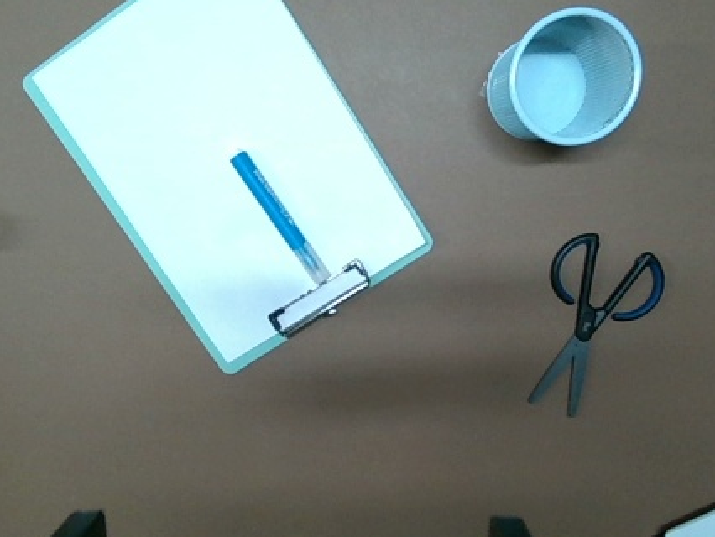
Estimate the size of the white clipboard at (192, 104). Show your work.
Real size ≈ 28.1 cm
Opposite edges: (126, 2), (310, 287)
Apparent size = √((310 − 126)² + (287 − 2)²) = 339 px
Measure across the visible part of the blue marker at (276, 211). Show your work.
Real size ≈ 12.9 cm
Opposite edges: (237, 154), (324, 280)
Apparent size = √((324 − 237)² + (280 − 154)²) = 153 px
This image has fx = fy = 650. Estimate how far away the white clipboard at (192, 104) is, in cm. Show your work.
Distance from the camera = focal length × real size ÷ apparent size = 650 × 28.1 ÷ 339 = 53.9 cm
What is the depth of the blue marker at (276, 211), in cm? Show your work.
Distance from the camera = focal length × real size ÷ apparent size = 650 × 12.9 ÷ 153 = 54.8 cm
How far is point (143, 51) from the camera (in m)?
0.539
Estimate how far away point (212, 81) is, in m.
0.541
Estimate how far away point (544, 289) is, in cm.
56.6
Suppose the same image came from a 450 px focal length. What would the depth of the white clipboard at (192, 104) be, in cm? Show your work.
Distance from the camera = focal length × real size ÷ apparent size = 450 × 28.1 ÷ 339 = 37.3 cm
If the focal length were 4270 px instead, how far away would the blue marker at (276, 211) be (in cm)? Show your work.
Distance from the camera = focal length × real size ÷ apparent size = 4270 × 12.9 ÷ 153 = 360.0 cm
